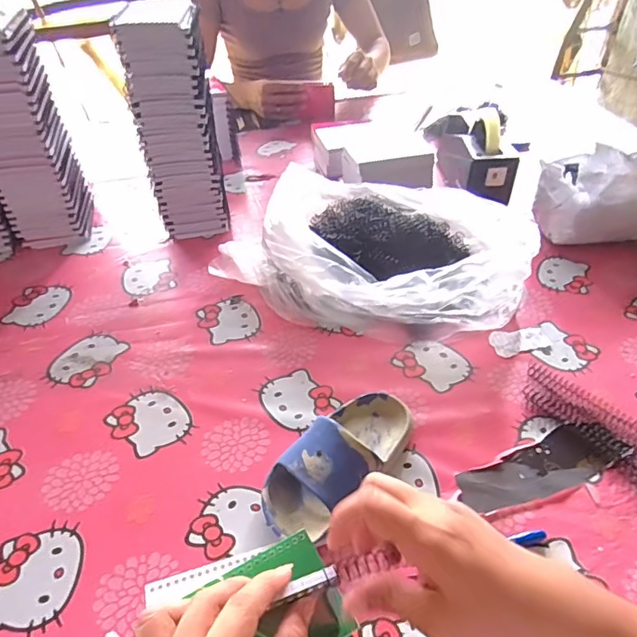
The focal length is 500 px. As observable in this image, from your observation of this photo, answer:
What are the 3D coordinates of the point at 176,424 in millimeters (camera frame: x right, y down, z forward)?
(-148, 111, 521)

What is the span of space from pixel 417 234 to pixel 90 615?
541mm

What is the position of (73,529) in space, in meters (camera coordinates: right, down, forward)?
(-0.216, 0.187, 0.440)

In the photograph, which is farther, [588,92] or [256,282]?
[588,92]

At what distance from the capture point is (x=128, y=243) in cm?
78.0

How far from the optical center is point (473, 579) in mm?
254

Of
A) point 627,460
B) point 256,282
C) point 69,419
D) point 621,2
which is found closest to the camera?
point 627,460

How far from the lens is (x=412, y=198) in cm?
73.5

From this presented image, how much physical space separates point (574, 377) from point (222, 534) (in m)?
0.412

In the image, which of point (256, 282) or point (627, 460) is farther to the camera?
point (256, 282)

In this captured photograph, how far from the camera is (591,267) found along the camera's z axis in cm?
70.7

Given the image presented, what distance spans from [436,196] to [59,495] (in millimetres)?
591

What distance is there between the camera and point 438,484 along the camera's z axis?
46.4cm

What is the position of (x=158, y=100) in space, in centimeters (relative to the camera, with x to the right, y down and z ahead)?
(-20.8, -28.3, 66.0)

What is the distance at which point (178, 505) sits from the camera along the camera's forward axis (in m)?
0.453

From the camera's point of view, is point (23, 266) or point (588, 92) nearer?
point (23, 266)

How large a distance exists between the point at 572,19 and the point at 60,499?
7.460 feet

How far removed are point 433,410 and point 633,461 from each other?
194 mm

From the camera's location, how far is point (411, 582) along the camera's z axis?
275 millimetres

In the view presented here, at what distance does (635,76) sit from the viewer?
77.26 inches

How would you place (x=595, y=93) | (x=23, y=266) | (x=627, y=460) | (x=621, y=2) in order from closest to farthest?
(x=627, y=460), (x=23, y=266), (x=621, y=2), (x=595, y=93)

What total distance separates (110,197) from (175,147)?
0.868 ft

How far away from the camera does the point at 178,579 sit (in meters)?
0.407
